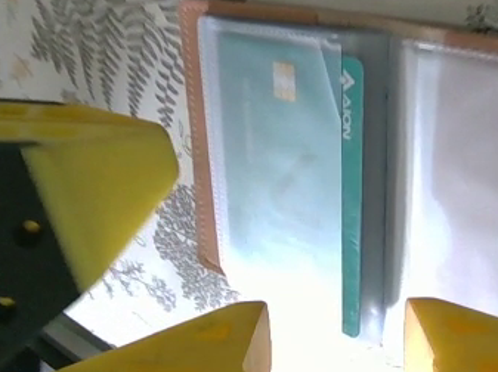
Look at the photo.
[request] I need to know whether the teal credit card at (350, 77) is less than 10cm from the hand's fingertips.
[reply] yes
